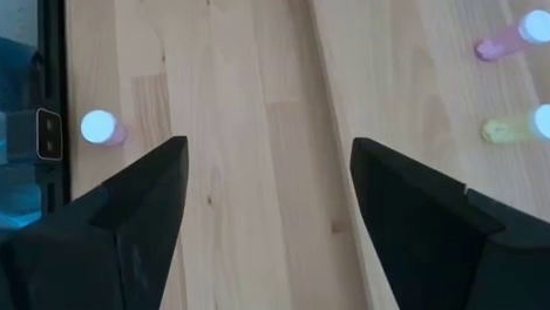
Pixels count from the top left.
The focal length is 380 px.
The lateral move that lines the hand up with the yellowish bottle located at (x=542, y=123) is 0.22 meters to the right.
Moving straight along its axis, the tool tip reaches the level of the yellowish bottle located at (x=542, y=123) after 0.16 meters.
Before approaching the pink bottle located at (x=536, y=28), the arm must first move 0.23 meters to the right and 0.00 meters up.
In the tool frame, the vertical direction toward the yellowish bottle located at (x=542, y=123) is down.
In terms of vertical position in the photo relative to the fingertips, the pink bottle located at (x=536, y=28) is further up.
